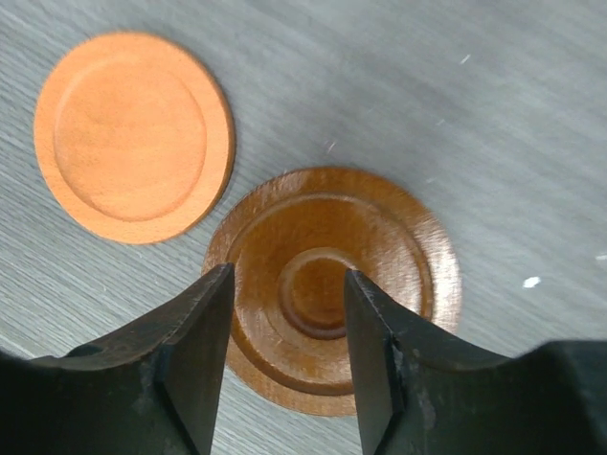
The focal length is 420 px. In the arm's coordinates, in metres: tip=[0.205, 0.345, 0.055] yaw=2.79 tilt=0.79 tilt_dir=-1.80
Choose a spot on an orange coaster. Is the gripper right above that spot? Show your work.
Orange coaster: at (134, 131)
Going straight down, the gripper lands at: (294, 264)
Gap right in the picture ~ -0.070 m
Gap up in the picture ~ 0.056 m
Picture right, in the arm's axes = (cos(yaw), sin(yaw)) = (cos(2.79), sin(2.79)) = (-0.939, 0.344)
Picture up, in the arm's axes = (-sin(yaw), cos(yaw)) = (-0.344, -0.939)
Move = gap right * picture right + gap up * picture up = -0.070 * (-0.939, 0.344) + 0.056 * (-0.344, -0.939) = (0.046, -0.077) m
Target = tip + move = (0.205, 0.345) + (0.046, -0.077) = (0.251, 0.268) m
Distance to move = sqrt(0.046**2 + (-0.077)**2) = 0.090 m
Lined up (within 0.02 m)? 0.090 >= 0.02, so no
